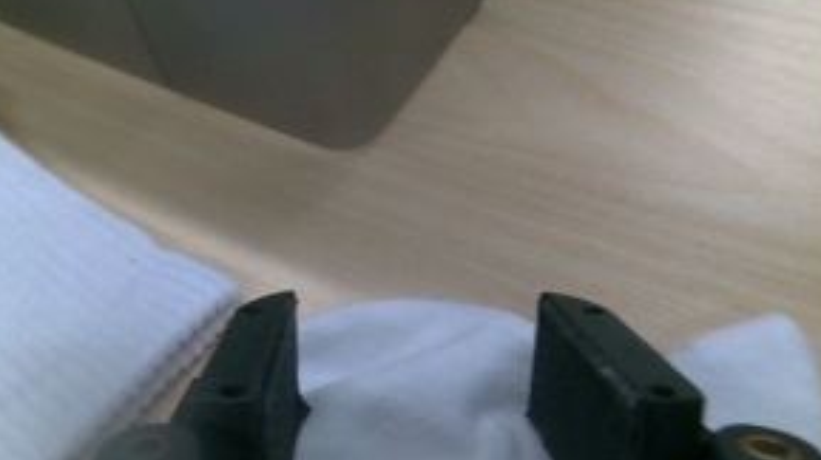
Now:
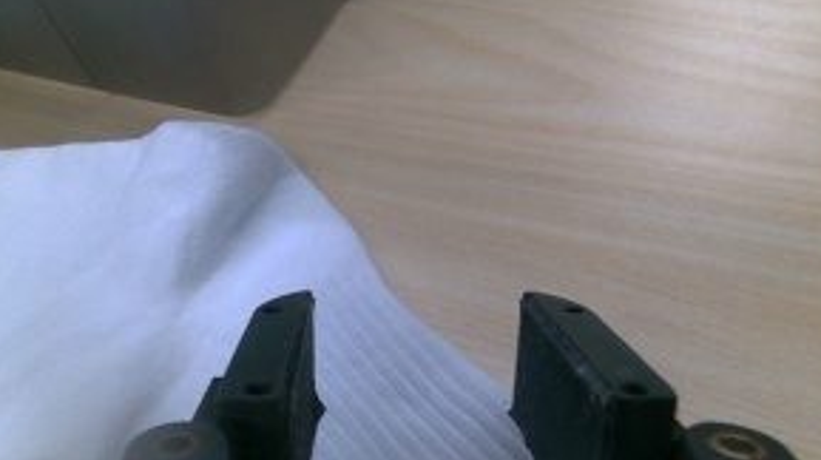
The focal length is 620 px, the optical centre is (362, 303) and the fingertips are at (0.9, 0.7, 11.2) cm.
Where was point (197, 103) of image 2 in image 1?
[287, 126]
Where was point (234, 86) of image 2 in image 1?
[341, 114]
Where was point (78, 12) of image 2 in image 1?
[164, 4]
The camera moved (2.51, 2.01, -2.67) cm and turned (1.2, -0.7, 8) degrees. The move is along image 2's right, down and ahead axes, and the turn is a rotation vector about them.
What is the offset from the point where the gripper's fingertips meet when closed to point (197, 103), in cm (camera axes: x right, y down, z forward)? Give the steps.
Match in image 1: (287, 126)
Lens distortion: small
Corrected for the turn = (287, 126) rotated by (-1.2, 0.7, -8) degrees = (272, 152)
Shift in x = 272 - 197 = 75 px
Pixels from centre = 272 - 362 = -90 px
Depth = (focal length × move right - pixels from centre × move ahead) / shift = (620 × 2.51 - (-90) × (-2.67)) / 75 = (1556.2 - 240.3) / 75 = 1315.9 / 75 = 17.5 cm
Right of the camera = (x - centre x) × depth / focal length = (197 - 362) × 17.5 / 620 = -4.7 cm
Down from the camera = (y - centre y) × depth / focal length = (103 - 303) × 17.5 / 620 = -5.6 cm
Offset = (right, down, depth) - fingertips = (-4.7, -5.6, 17.5) - (0.9, 0.7, 11.2) = (-5.6, -6.3, 6.3) cm
Is that point where the fingertips would close? no
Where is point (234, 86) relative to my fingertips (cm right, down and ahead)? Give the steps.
Match in image 1: (341, 114)
Lens distortion: small
Corrected for the turn = (341, 114) rotated by (-1.2, 0.7, -8) degrees = (324, 132)
Shift in x = 324 - 234 = 90 px
Pixels from centre = 324 - 362 = -38 px
Depth = (focal length × move right - pixels from centre × move ahead) / shift = (620 × 2.51 - (-38) × (-2.67)) / 90 = (1556.2 - 101.46) / 90 = 1454.74 / 90 = 16.2 cm
Right of the camera = (x - centre x) × depth / focal length = (234 - 362) × 16.2 / 620 = -3.3 cm
Down from the camera = (y - centre y) × depth / focal length = (86 - 303) × 16.2 / 620 = -5.7 cm
Offset = (right, down, depth) - fingertips = (-3.3, -5.7, 16.2) - (0.9, 0.7, 11.2) = (-4.2, -6.4, 5.0) cm
Is that point where the fingertips would close? no
